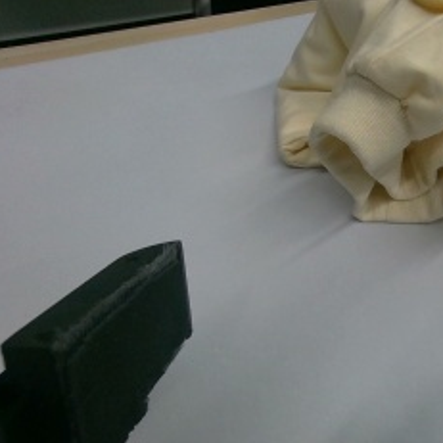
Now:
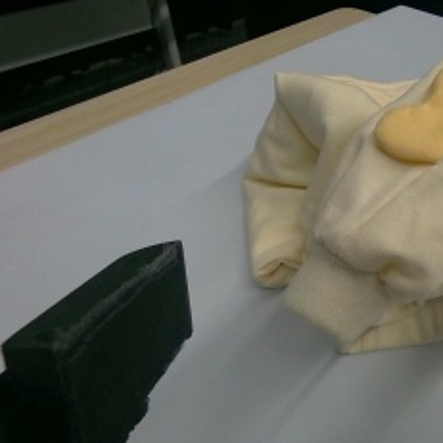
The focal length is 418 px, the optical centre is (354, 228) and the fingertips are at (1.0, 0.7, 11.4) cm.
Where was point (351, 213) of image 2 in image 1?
[383, 45]
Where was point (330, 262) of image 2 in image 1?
[360, 88]
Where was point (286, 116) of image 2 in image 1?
[326, 20]
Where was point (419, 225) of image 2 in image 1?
[442, 52]
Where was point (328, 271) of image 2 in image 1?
[358, 95]
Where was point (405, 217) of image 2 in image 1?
[431, 45]
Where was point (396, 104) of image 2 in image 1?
out of view
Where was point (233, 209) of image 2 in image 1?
[264, 111]
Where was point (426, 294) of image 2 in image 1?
[442, 119]
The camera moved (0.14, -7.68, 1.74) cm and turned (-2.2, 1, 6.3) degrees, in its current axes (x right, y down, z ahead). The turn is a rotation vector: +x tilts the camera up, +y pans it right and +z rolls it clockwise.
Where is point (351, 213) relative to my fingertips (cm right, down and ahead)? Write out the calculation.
In image 1: (383, 45)
Lens distortion: small
Without the rotation = (383, 45) rotated by (2.2, -1, -6.3) degrees = (355, 24)
Shift in y = 24 − 213 = -189 px
Pixels from centre = 24 − 228 = -204 px
Depth = (focal length × move down − pixels from centre × move ahead) / shift = (418 × (-7.68) − (-204) × 1.74) / (-189) = (-3210.24 − (-354.96)) / (-189) = -2855.28 / (-189) = 15.1 cm
Right of the camera = (x − centre x) × depth / focal length = (351 − 354) × 15.1 / 418 = -0.1 cm
Down from the camera = (y − centre y) × depth / focal length = (213 − 228) × 15.1 / 418 = -0.5 cm
Offset = (right, down, depth) − fingertips = (-0.1, -0.5, 15.1) − (1.0, 0.7, 11.4) = (-1.1, -1.2, 3.7) cm
Between the fingers? no
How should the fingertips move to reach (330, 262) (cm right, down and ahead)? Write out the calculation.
In image 1: (360, 88)
Lens distortion: small
Without the rotation = (360, 88) rotated by (2.2, -1, -6.3) degrees = (336, 70)
Shift in y = 70 − 262 = -192 px
Pixels from centre = 70 − 228 = -158 px
Depth = (focal length × move down − pixels from centre × move ahead) / shift = (418 × (-7.68) − (-158) × 1.74) / (-192) = (-3210.24 − (-274.92)) / (-192) = -2935.32 / (-192) = 15.3 cm
Right of the camera = (x − centre x) × depth / focal length = (330 − 354) × 15.3 / 418 = -0.9 cm
Down from the camera = (y − centre y) × depth / focal length = (262 − 228) × 15.3 / 418 = 1.2 cm
Offset = (right, down, depth) − fingertips = (-0.9, 1.2, 15.3) − (1.0, 0.7, 11.4) = (-1.9, 0.5, 3.9) cm
Between the fingers? no
